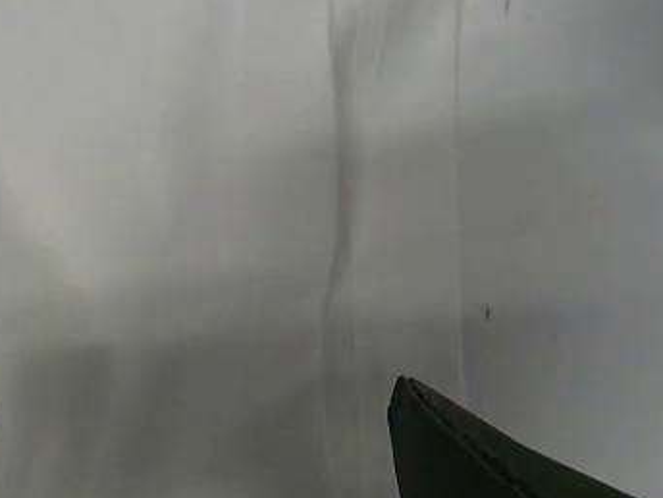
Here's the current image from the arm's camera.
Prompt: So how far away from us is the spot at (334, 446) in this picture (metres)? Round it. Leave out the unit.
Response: 0.18

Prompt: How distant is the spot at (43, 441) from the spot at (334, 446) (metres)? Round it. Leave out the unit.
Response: 0.07

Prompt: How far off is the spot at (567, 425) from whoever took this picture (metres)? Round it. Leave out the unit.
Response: 0.19

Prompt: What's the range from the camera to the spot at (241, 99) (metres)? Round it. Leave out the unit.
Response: 0.17

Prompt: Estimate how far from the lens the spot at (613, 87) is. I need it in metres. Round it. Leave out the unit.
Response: 0.17

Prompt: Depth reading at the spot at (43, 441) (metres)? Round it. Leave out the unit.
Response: 0.17

